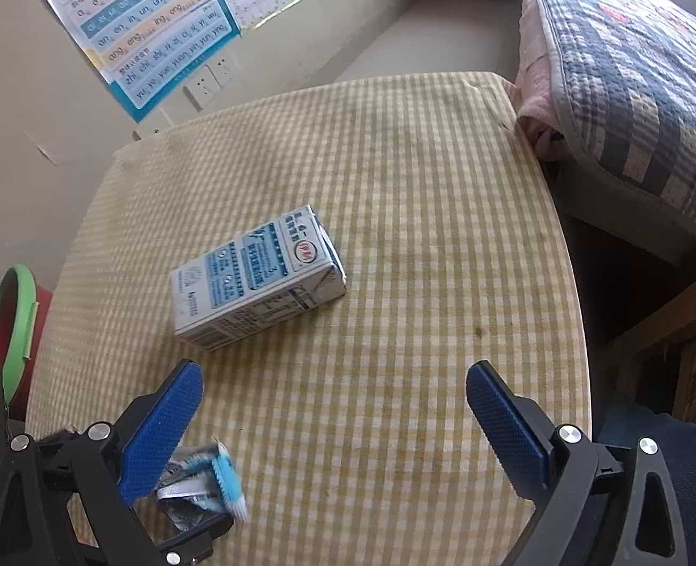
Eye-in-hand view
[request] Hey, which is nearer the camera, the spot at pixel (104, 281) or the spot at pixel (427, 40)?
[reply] the spot at pixel (104, 281)
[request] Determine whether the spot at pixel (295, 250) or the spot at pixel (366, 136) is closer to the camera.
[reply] the spot at pixel (295, 250)
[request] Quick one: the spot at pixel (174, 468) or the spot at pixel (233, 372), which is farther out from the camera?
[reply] the spot at pixel (233, 372)
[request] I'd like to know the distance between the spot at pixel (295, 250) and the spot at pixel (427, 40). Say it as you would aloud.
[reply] one thousand five hundred five millimetres
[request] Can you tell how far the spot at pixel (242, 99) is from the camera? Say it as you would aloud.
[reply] eight hundred two millimetres
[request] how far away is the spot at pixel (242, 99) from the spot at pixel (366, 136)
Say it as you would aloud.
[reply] seven hundred thirty-three millimetres
